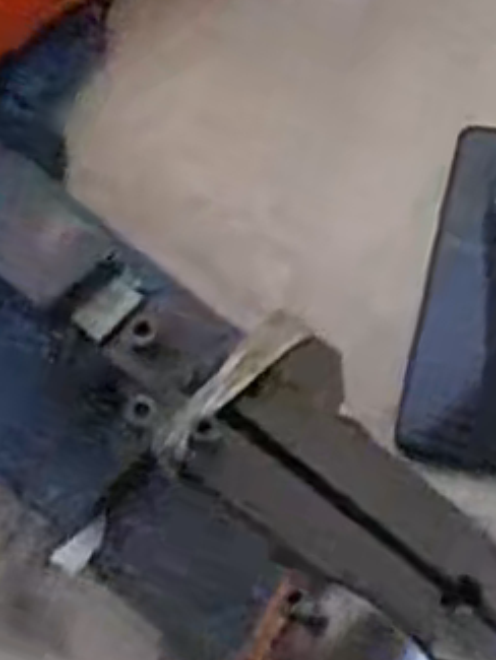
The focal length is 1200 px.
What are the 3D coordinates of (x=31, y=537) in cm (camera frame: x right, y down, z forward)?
(-8.3, 7.9, 48.5)

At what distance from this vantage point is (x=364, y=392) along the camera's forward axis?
0.52 metres

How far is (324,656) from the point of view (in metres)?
0.32

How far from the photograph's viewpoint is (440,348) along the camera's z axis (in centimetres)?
50.7

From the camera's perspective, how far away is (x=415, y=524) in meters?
0.41

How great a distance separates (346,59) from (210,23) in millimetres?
72

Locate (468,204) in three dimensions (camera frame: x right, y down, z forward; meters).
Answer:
(0.099, -0.056, 0.531)

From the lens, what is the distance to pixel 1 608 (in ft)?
1.59

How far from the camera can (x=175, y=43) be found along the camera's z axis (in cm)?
60.1

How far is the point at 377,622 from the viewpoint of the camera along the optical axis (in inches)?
12.17

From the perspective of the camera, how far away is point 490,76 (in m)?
0.58

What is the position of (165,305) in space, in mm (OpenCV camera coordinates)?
(-24, -8, 365)

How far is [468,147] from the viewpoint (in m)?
0.54
